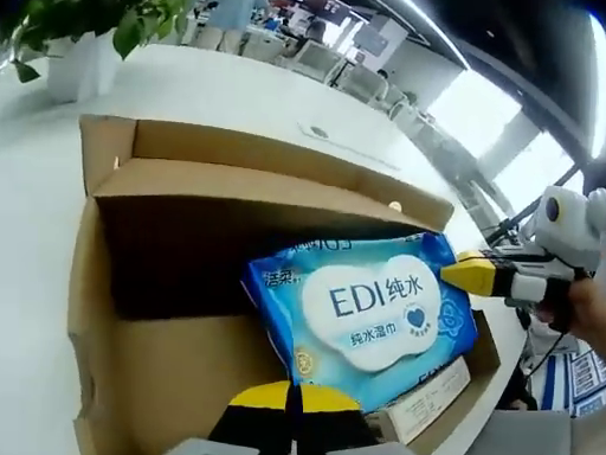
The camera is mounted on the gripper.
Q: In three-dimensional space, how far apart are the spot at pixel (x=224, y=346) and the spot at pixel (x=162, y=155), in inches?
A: I get 7.4 in.
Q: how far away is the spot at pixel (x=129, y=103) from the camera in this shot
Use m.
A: Somewhere near 0.290 m.
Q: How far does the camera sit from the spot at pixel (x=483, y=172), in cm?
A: That's 347.1 cm.
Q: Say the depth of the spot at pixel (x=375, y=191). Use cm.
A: Roughly 32.7 cm from the viewpoint.
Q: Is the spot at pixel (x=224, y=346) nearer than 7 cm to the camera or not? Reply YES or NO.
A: NO
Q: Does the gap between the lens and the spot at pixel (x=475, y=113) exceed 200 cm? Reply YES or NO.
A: YES
